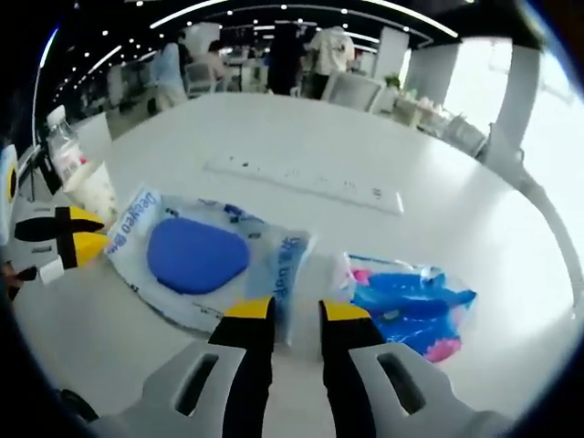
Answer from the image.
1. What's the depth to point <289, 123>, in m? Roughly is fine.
Maybe 0.43 m.
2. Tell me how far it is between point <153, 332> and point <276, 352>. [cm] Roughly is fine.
Best guess: 10 cm.
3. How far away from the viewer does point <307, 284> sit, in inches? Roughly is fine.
The depth is 6 in.
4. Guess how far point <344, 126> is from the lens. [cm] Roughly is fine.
Roughly 47 cm.
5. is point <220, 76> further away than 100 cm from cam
Yes
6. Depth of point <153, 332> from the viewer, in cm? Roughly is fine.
Maybe 10 cm.
